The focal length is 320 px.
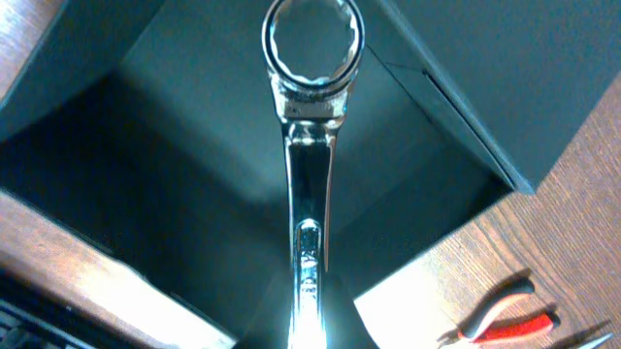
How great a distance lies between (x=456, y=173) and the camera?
0.192m

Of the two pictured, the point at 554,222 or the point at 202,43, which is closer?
the point at 202,43

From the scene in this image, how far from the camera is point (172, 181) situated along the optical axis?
0.236m

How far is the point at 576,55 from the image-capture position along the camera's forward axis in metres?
0.152

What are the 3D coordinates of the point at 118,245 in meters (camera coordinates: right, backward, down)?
(-0.106, -0.176, 0.041)

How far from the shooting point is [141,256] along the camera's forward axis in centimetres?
18.2

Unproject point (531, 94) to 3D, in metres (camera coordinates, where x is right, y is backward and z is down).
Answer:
(0.104, -0.145, -0.037)

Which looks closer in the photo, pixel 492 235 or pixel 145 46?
pixel 145 46

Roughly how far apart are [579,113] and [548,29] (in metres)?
0.044

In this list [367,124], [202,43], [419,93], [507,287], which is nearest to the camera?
[419,93]

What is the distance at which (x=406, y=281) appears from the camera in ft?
0.919

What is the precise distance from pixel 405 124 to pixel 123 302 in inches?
11.60

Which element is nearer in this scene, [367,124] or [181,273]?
[181,273]

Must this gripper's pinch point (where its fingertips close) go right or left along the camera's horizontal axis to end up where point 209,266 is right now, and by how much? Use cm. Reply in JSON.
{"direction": "left", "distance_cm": 6.7}

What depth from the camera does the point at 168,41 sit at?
0.646 feet

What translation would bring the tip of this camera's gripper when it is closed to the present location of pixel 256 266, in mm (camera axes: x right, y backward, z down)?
(-39, -145, 36)

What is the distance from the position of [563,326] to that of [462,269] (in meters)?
0.133

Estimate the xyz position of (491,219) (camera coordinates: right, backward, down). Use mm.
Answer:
(149, -253, 37)

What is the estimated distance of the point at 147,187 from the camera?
0.226 metres

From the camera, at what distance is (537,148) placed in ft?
0.485

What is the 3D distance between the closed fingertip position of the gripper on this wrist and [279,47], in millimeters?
68

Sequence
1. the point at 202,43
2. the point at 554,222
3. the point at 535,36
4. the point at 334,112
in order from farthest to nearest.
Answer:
the point at 554,222
the point at 202,43
the point at 535,36
the point at 334,112

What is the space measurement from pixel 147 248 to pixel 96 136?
9.1 cm

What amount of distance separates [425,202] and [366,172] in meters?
0.052

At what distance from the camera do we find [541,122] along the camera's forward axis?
0.148 meters

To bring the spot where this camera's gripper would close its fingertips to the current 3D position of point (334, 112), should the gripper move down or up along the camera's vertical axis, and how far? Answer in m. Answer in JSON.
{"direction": "up", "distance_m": 0.048}

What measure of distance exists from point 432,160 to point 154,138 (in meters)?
0.199
